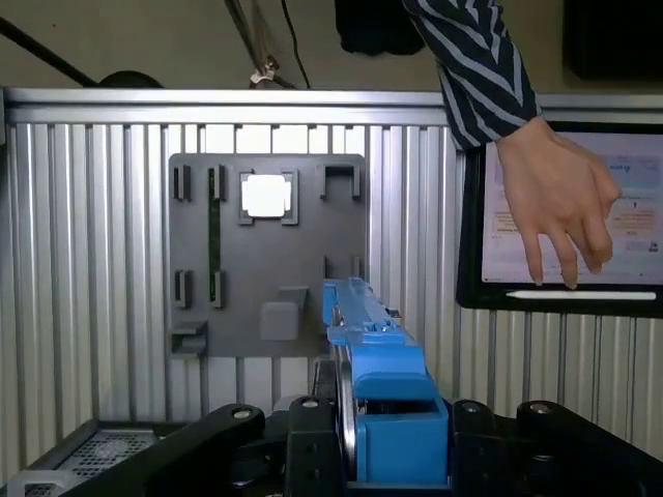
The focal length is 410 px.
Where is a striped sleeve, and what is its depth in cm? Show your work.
Position in the image: (487, 88)
Endpoints: (440, 73), (514, 45)
Span in pixels = √((514 - 440)² + (73 - 45)²) = 79 px
Physical span ≈ 7.2 cm
Distance = focal length · physical span / span in pixels = 410 · 7.2 / 79 = 37.4 cm
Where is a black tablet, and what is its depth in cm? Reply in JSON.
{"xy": [493, 274], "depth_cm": 43.4}
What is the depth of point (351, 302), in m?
0.166
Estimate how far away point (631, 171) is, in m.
0.428
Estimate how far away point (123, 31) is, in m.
1.246
